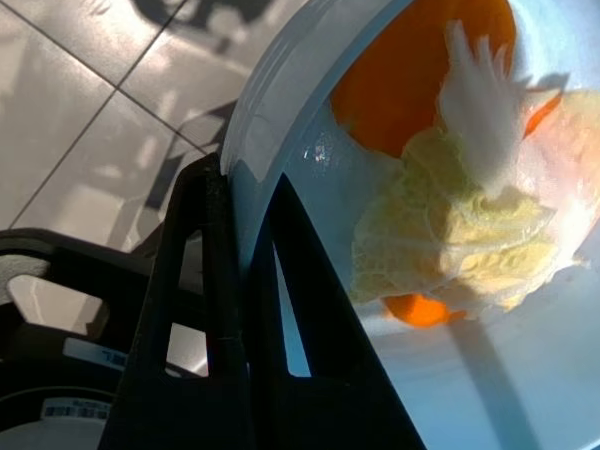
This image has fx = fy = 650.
how far away is point (x=205, y=25) from the camera in this shot
Report lengths in inches. Tell me briefly.
The distance from the camera to point (x=205, y=25) is 25.5 inches.
Please tell me the depth of point (x=27, y=79) as seen from the camera. Report lengths in inches. Use a full sentence.
From the look of it, point (x=27, y=79) is 25.2 inches from the camera.
How far is point (x=114, y=230) from where the picture was taken? Report lengths in inches. Tell me briefly.
Point (x=114, y=230) has a depth from the camera of 29.1 inches.
Guess how far point (x=117, y=41) is from the lens. Report lengths in inches. Tell me briefly.
The z-distance from the camera to point (x=117, y=41) is 25.2 inches.
What's the z-distance of point (x=246, y=22) from the camera? Report lengths in inches. Use a full sentence.
Seen from the camera, point (x=246, y=22) lies at a depth of 25.7 inches.
